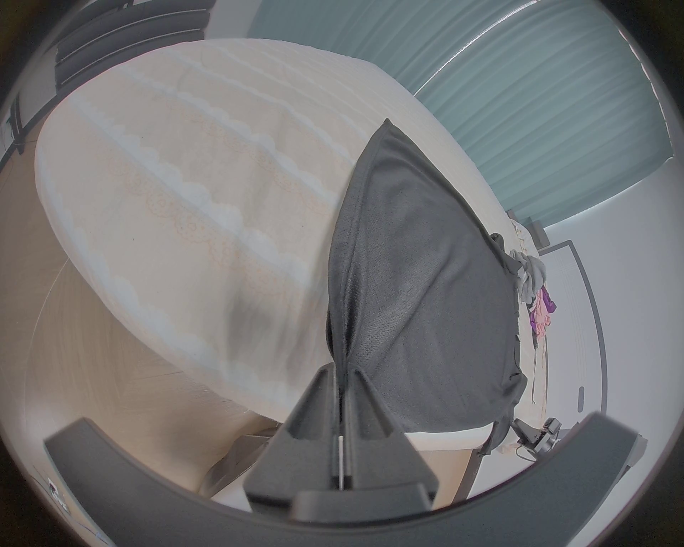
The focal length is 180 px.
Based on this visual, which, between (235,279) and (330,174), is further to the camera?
(330,174)

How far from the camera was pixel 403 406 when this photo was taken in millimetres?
137

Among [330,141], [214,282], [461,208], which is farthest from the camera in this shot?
[461,208]

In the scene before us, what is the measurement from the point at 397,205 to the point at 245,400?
0.230 m

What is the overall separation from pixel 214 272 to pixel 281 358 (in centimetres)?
6.5

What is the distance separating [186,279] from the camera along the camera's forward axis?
86 millimetres

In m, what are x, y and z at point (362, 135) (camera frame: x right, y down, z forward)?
(0.030, -0.199, 0.228)

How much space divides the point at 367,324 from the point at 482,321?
22.5 centimetres

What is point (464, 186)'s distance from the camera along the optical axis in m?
0.466

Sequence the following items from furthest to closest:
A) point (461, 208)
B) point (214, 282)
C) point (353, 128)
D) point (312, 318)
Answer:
point (461, 208) > point (353, 128) > point (312, 318) > point (214, 282)

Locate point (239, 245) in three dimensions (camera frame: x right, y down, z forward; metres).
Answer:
(-0.064, -0.017, 0.107)

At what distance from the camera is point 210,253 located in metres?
0.096

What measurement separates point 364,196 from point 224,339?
16.9cm

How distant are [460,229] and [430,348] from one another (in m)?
0.223

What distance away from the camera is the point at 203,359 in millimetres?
84

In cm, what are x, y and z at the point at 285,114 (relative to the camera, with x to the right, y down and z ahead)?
(-6.2, -17.7, 16.2)

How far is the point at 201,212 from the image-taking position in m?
0.097

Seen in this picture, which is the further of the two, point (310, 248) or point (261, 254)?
point (310, 248)

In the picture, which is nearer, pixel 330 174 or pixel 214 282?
pixel 214 282

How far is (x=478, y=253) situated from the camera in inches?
11.68

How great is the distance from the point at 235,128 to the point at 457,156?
0.822 m

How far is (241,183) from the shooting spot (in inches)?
4.58

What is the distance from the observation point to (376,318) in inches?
5.61
